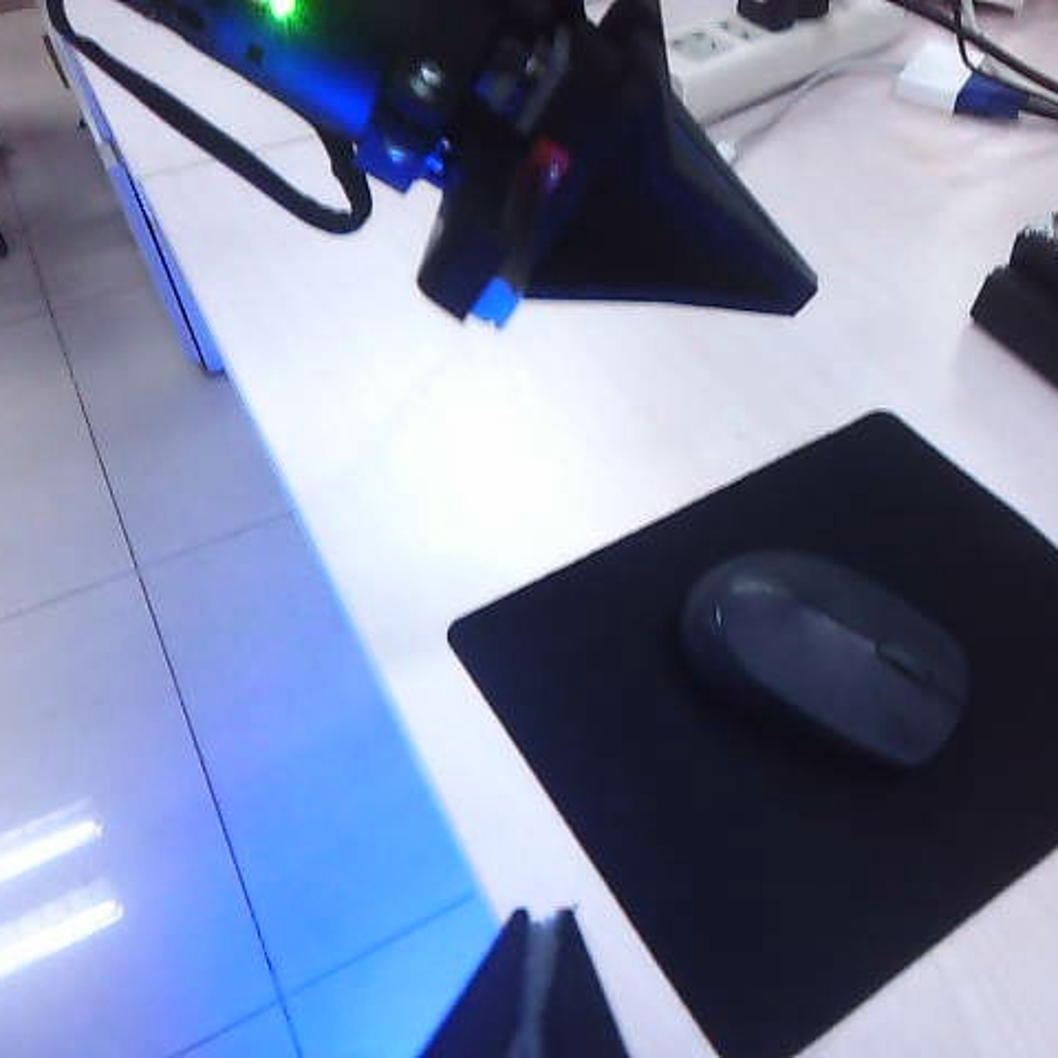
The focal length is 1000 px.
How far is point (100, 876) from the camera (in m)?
1.084
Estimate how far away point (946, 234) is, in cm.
53.9
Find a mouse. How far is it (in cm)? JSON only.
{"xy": [825, 653], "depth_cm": 32.6}
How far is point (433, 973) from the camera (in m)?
1.024
